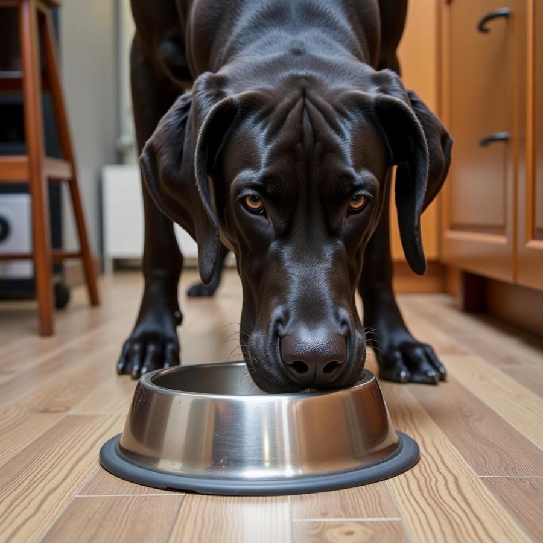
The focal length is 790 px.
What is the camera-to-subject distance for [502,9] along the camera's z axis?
2438 mm

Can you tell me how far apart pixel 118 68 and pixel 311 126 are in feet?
17.3

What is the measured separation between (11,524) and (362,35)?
1.34 m

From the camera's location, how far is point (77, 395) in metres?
1.77

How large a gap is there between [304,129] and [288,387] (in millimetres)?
449

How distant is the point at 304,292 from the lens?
1245 millimetres

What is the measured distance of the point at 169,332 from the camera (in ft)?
6.82

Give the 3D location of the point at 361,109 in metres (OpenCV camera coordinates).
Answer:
(0.17, -0.30, 1.47)

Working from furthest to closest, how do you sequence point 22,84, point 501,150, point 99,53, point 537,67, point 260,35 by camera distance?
point 99,53
point 22,84
point 501,150
point 537,67
point 260,35

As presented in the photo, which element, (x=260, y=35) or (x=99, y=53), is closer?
(x=260, y=35)

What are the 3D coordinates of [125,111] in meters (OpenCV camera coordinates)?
(-1.16, -1.26, 6.29)

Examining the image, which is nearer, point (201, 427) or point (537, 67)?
point (201, 427)

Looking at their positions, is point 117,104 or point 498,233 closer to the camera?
point 498,233

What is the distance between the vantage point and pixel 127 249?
572cm

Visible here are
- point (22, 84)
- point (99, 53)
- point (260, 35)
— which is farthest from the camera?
point (99, 53)

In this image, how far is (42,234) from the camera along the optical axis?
109 inches

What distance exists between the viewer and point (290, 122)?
138cm

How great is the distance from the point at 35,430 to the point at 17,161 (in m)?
1.49

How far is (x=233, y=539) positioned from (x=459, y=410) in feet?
2.58

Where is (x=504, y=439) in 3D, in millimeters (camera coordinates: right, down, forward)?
(401, 289, 1366)

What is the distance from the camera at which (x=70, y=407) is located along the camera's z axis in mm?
1658

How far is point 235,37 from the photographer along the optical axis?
5.79 feet

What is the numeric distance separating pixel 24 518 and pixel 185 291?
3.18 m
